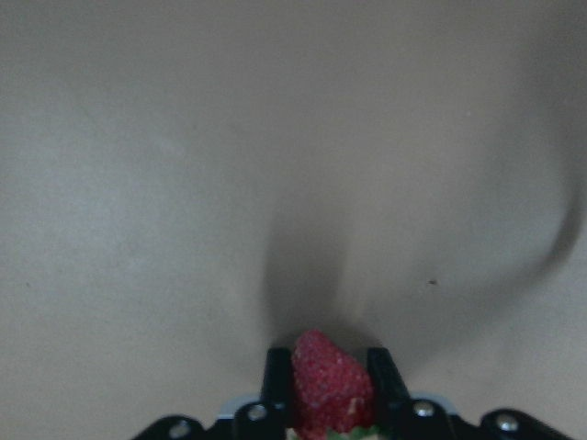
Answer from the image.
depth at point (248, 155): 0.129 m
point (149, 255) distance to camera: 0.139 m
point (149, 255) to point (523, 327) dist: 0.131 m
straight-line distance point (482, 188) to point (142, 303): 0.117 m
